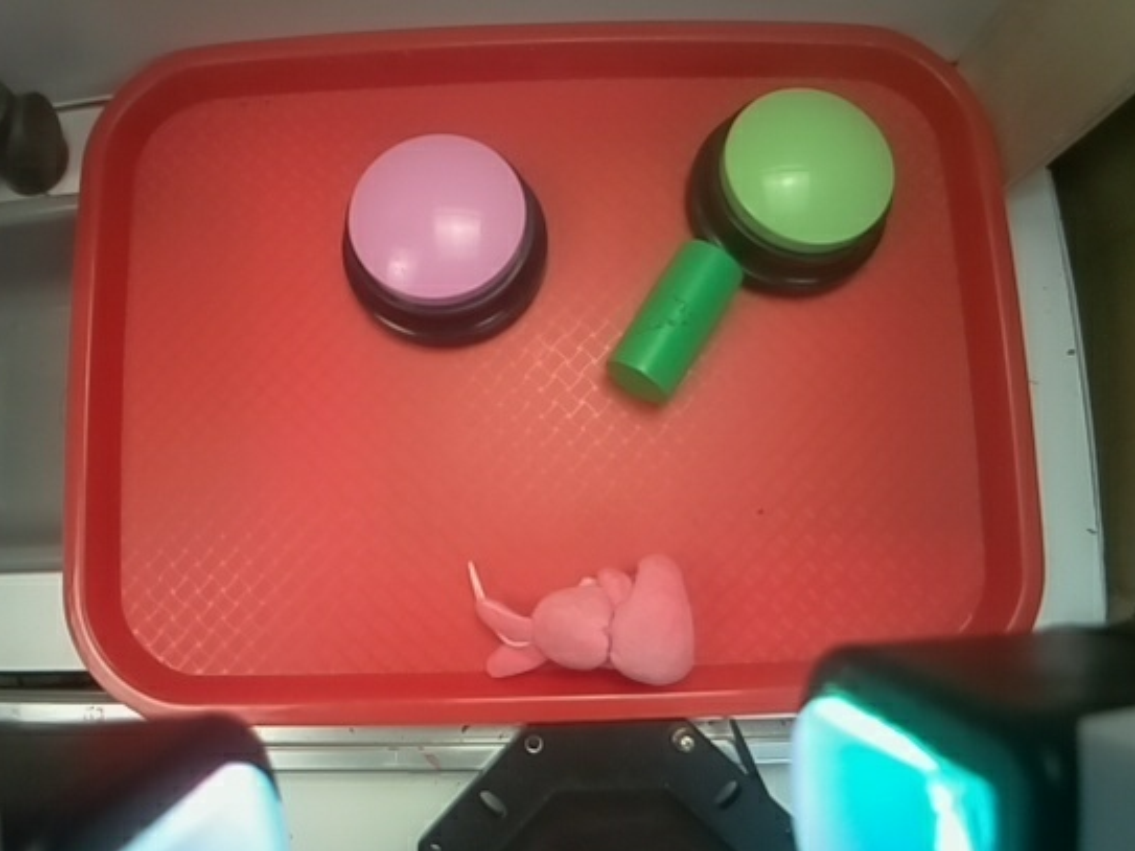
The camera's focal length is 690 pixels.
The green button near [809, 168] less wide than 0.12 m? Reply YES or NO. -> YES.
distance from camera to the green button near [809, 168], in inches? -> 10.7 in.
